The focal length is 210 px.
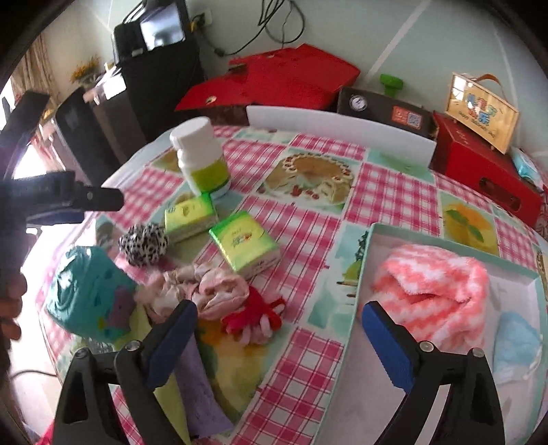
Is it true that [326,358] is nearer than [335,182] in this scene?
Yes

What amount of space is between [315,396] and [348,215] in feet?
0.606

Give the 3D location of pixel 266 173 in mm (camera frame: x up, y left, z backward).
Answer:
(97, 15, -288)

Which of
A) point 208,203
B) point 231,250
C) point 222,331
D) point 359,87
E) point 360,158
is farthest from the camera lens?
point 359,87

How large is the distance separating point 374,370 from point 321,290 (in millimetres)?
85

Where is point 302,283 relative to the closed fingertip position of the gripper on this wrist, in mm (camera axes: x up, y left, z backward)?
(-1, -21, -56)

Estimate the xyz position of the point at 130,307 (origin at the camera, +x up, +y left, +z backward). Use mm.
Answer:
(-63, 141, -158)

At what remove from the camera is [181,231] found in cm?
21.9

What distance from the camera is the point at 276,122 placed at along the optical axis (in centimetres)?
40.2

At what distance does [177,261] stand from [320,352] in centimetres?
17.2

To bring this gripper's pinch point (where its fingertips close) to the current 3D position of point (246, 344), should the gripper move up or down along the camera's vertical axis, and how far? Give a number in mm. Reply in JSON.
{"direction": "down", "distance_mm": 41}

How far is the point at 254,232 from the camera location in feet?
0.643

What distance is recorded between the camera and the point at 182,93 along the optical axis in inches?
21.44

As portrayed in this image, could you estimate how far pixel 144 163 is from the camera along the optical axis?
1.164 feet

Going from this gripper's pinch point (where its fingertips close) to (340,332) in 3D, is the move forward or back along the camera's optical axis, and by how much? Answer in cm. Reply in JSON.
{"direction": "forward", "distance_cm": 2.5}

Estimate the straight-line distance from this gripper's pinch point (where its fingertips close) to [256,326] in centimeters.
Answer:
3.6

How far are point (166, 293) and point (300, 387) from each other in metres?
0.131

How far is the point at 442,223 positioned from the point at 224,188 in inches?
11.34

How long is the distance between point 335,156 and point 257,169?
0.394 ft

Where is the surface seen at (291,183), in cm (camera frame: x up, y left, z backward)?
(7.6, -1.8, -26.9)

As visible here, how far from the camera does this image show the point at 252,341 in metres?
0.144

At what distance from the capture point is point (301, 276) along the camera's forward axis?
189 millimetres

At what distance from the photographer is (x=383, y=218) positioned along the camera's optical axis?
0.219 meters

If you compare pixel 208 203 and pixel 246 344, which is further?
pixel 208 203

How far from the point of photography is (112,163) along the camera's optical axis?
1.732ft

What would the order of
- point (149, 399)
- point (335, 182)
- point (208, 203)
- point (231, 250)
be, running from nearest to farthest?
point (149, 399) → point (231, 250) → point (208, 203) → point (335, 182)

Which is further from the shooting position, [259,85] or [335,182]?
[259,85]
